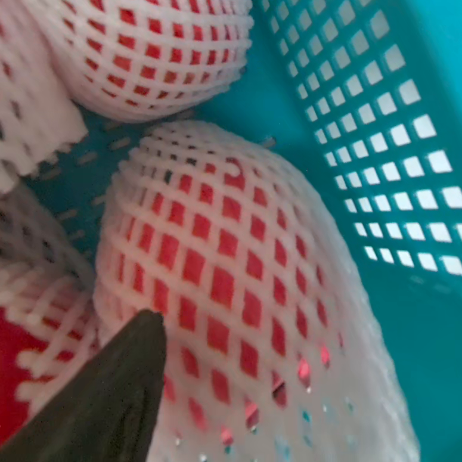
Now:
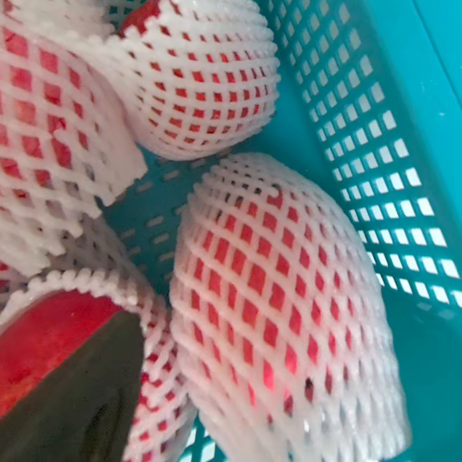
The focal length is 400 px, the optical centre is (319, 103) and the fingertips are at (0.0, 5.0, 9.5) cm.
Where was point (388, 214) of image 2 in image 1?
[386, 177]
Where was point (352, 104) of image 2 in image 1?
[343, 47]
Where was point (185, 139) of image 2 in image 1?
[135, 89]
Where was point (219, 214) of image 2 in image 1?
[157, 200]
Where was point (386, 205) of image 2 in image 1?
[384, 166]
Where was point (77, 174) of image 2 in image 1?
out of view
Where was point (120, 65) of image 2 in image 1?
out of view
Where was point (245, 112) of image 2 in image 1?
[212, 57]
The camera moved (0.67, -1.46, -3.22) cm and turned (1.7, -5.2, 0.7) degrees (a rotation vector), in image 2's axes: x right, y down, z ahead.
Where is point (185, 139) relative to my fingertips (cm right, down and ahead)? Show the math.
Match in image 1: (135, 89)
Lens distortion: small, but non-square pixels can throw off triangulation
Estimated depth ≈ 16.3 cm
Right of the camera = (x - centre x) · depth / focal length = (185 - 319) · 16.3 / 400 = -5.5 cm
Down from the camera = (y - centre y) · depth / focal length = (139 - 103) · 16.3 / 400 = 1.5 cm
Offset = (right, down, depth) - fingertips = (-5.5, 1.5, 16.3) - (0.0, 5.0, 9.5) = (-5.5, -3.5, 6.8) cm
Between the fingers? no
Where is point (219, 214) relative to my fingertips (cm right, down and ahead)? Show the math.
Match in image 1: (157, 200)
Lens distortion: small, but non-square pixels can throw off triangulation
Estimated depth ≈ 15.7 cm
Right of the camera ≈ -3.9 cm
Down from the camera ≈ 4.1 cm
Offset = (right, down, depth) - fingertips = (-3.9, 4.1, 15.7) - (0.0, 5.0, 9.5) = (-3.9, -0.9, 6.2) cm
Between the fingers? no
